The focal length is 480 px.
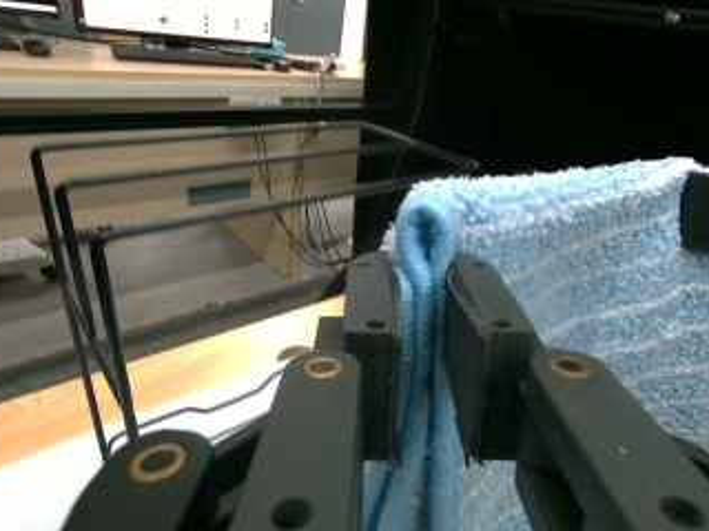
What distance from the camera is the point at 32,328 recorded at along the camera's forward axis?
1429 millimetres

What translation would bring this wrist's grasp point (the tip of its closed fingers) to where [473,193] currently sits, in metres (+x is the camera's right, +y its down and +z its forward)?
(0.016, -0.025, 0.002)

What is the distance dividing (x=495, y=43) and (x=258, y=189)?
33.87 inches

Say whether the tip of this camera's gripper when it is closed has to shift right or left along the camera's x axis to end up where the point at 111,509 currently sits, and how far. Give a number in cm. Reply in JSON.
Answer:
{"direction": "left", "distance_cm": 3.7}

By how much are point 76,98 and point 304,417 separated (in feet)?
4.416

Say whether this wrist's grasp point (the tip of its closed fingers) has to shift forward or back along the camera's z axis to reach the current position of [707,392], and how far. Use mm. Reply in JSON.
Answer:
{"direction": "forward", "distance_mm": 55}

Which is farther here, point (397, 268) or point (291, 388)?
point (397, 268)

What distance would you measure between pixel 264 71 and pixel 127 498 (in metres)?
1.596

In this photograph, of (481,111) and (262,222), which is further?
(262,222)

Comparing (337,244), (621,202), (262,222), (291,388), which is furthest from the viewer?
(337,244)

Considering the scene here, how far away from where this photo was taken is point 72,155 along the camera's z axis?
4.108 ft

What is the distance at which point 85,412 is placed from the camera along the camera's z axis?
44.1cm

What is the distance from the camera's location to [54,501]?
345mm

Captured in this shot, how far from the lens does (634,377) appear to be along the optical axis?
0.554ft

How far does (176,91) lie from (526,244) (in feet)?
4.440

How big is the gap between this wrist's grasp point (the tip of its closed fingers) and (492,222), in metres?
0.028

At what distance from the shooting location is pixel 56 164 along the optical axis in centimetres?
123.9

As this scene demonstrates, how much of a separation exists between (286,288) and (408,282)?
5.621 ft

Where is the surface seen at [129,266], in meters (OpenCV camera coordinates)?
(-0.828, 0.004, 1.789)

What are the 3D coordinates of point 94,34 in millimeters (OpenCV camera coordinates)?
(-803, -715, 1494)

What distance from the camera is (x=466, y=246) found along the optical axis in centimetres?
11.2

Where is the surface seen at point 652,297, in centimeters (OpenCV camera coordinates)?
(10.1, 1.1, 16.0)

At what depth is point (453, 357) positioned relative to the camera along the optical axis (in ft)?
0.298

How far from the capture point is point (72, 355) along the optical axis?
135.2 centimetres

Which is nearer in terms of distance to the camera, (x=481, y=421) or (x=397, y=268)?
(x=481, y=421)

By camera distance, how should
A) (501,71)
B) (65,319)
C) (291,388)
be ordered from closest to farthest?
(291,388)
(501,71)
(65,319)

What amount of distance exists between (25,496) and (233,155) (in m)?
1.288
